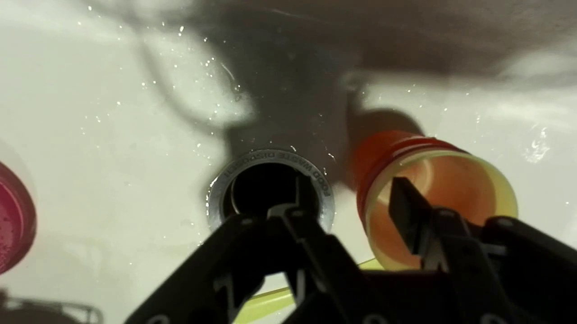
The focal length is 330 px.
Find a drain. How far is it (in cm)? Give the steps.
Position in the image: (253, 186)
Edge pixels: (210, 189), (331, 190)
Size in pixels = √((331 − 210)² + (190 − 189)²) = 121 px
Physical size ≈ 10.6 cm
Depth = focal length × physical size / size in pixels = 330 × 10.6 / 121 = 28.9 cm
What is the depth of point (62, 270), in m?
0.291
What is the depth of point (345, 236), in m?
0.306
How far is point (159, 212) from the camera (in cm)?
28.7
